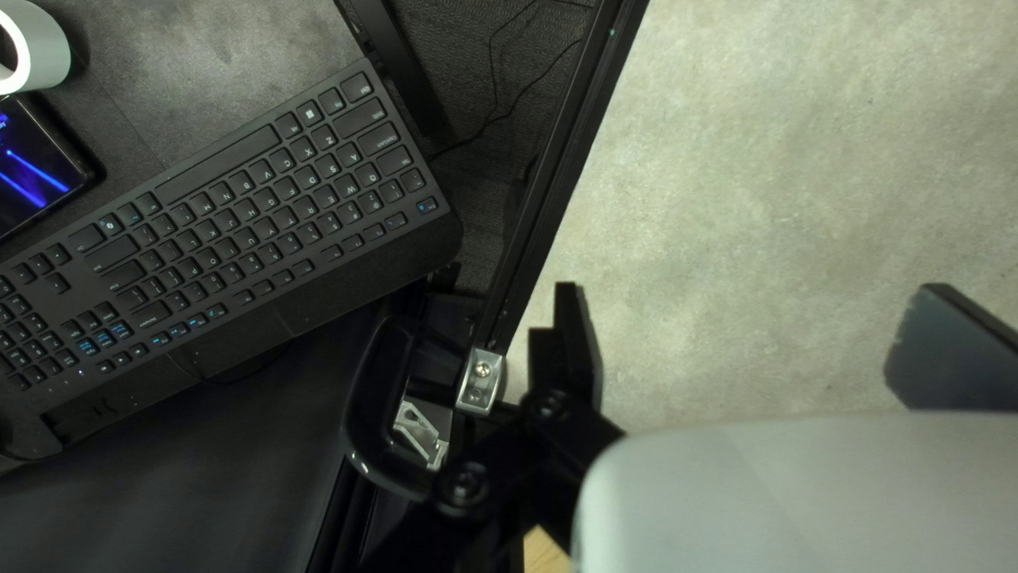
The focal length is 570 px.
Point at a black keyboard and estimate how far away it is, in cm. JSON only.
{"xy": [298, 193], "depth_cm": 44.2}
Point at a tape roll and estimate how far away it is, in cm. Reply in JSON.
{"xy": [44, 50], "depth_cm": 39.1}
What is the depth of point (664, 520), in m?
0.069
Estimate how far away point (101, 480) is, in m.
0.669
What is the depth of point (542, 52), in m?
1.080
